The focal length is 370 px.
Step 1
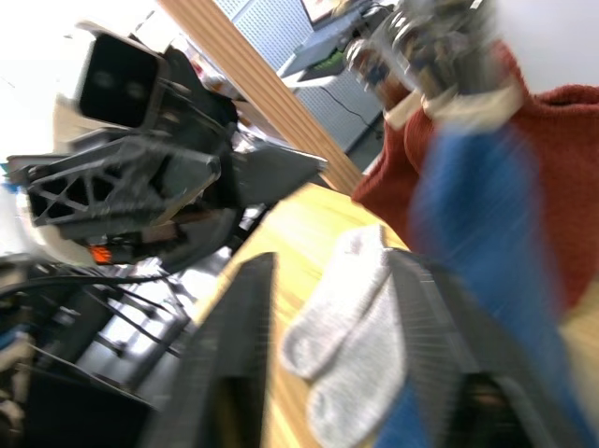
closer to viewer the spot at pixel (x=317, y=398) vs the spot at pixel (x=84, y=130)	the spot at pixel (x=84, y=130)
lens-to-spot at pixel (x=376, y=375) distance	32 centimeters
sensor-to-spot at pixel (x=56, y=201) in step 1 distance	14 centimeters
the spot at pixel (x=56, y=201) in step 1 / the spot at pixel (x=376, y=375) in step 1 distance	28 centimeters
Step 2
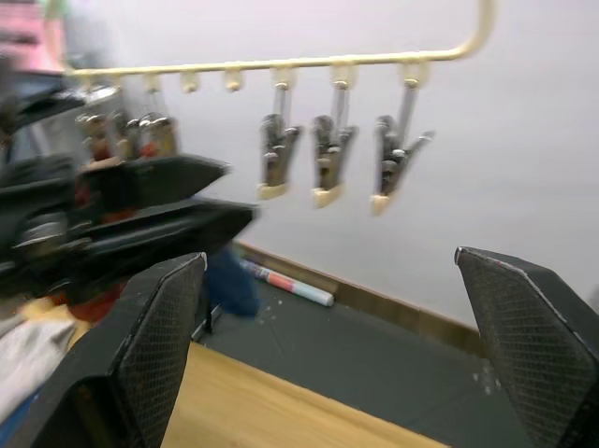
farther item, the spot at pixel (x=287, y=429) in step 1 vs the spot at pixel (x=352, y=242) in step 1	the spot at pixel (x=352, y=242) in step 1
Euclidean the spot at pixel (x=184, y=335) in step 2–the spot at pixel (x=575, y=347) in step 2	8 centimeters
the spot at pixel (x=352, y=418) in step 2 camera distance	35 centimeters
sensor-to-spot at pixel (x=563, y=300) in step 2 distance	7 centimeters
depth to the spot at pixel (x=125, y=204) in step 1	14 centimeters
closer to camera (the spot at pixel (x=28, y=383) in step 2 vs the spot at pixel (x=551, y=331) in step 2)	the spot at pixel (x=551, y=331) in step 2
